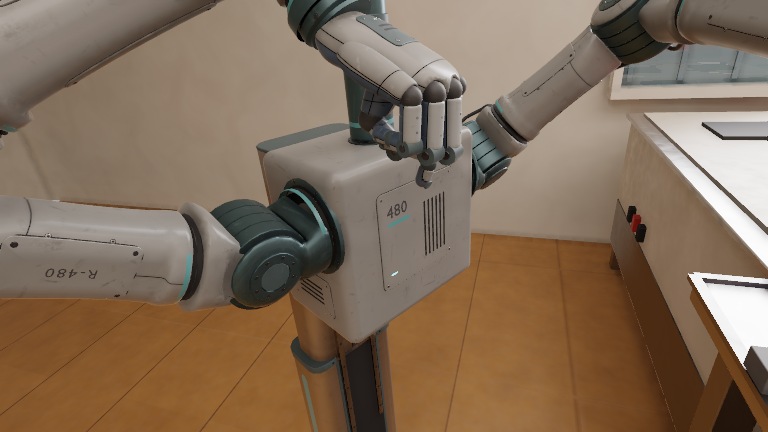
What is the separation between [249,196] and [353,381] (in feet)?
8.691

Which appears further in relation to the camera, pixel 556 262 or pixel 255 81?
pixel 255 81

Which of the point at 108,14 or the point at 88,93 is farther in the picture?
the point at 88,93

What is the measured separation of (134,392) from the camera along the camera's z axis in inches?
68.76

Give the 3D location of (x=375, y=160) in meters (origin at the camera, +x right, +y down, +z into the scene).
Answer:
(-0.010, -0.065, 0.474)

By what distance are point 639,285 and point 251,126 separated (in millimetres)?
2566

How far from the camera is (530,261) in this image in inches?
94.90

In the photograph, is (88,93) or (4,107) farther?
(88,93)

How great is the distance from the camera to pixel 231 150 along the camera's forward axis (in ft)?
10.170

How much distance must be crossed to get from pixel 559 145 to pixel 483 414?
156.8 centimetres

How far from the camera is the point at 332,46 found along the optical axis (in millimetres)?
283

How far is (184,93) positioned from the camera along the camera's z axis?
3003mm

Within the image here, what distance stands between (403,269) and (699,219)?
1.087 meters

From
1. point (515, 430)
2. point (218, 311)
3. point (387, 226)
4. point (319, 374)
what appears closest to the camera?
point (387, 226)

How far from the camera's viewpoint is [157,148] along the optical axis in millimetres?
3321

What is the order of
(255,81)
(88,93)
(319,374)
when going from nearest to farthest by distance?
(319,374)
(255,81)
(88,93)

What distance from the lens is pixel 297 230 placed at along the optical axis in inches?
18.15

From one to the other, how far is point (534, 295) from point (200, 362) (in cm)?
167.7

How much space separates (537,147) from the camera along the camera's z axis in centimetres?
240.2

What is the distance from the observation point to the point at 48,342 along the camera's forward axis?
82.21 inches

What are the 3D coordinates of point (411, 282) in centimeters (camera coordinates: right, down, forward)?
(3.9, 9.4, 57.5)

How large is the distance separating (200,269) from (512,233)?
2536 mm

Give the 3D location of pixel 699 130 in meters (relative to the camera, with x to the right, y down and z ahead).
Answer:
(1.255, -0.340, 1.612)
